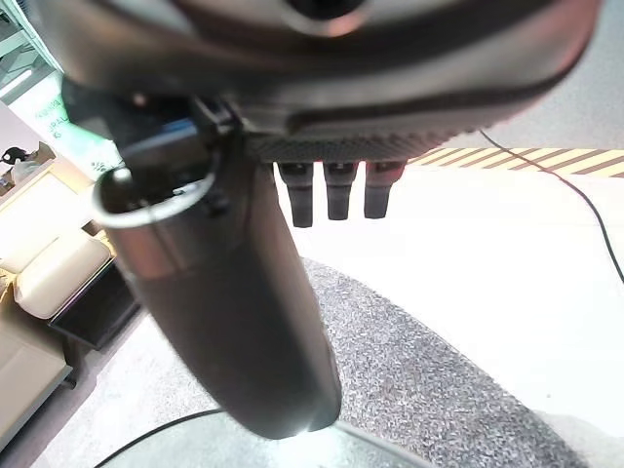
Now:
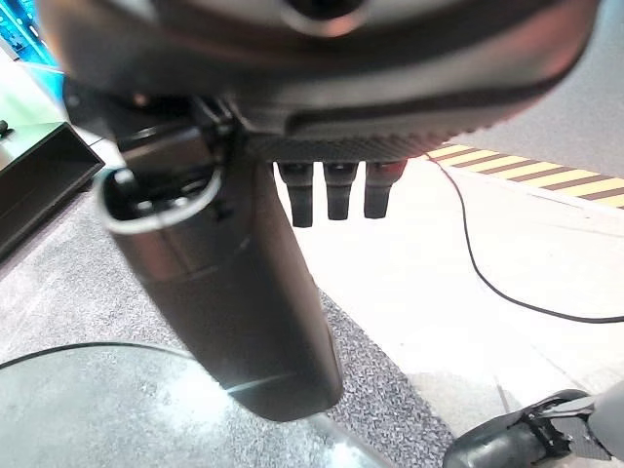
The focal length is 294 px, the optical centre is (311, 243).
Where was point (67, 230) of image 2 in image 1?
hidden
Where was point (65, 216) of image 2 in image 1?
hidden
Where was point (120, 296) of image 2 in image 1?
hidden
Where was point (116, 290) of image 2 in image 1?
hidden
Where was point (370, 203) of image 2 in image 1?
on the gripper
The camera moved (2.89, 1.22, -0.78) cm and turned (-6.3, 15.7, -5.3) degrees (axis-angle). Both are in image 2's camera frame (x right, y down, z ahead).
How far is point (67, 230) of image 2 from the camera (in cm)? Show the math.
Same point in image 1: hidden, so can't triangulate
Estimated depth ~ 99.3 cm
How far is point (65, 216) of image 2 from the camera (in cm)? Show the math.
Same point in image 1: hidden, so can't triangulate
Estimated depth ~ 105.0 cm
